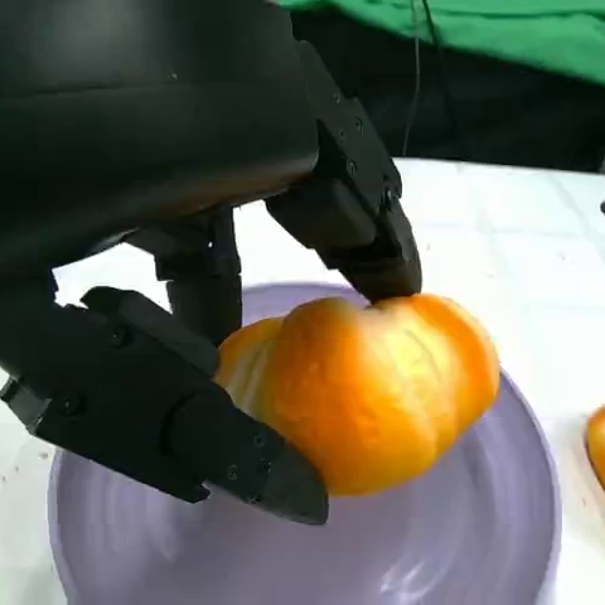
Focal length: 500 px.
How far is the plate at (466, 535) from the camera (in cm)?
17.7
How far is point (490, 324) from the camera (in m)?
0.306
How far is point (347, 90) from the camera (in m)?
0.615
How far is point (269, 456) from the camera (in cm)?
10.3
